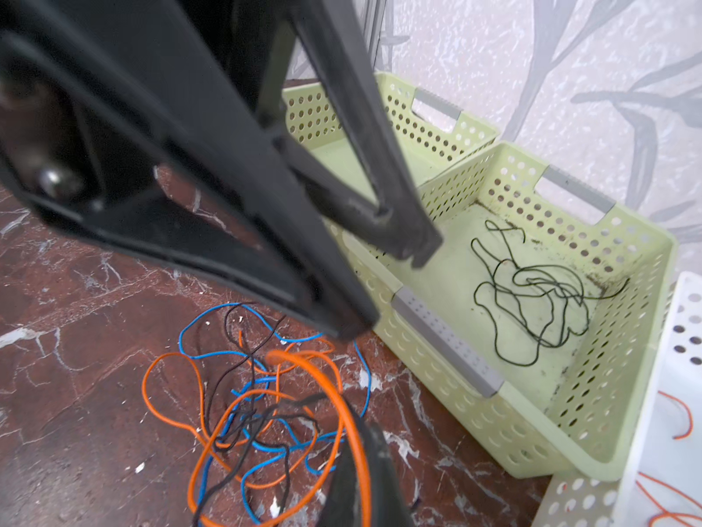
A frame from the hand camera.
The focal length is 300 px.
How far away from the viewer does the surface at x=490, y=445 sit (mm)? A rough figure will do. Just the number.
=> 210
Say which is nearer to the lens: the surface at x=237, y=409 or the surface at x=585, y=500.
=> surface at x=585, y=500
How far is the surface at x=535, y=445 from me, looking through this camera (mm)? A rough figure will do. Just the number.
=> 174
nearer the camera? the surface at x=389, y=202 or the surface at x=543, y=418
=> surface at x=389, y=202
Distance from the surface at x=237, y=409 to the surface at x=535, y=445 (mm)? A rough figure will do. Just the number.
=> 198
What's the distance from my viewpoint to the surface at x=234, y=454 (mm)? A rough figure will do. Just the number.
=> 198
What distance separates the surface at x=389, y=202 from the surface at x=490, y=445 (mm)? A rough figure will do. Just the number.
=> 213
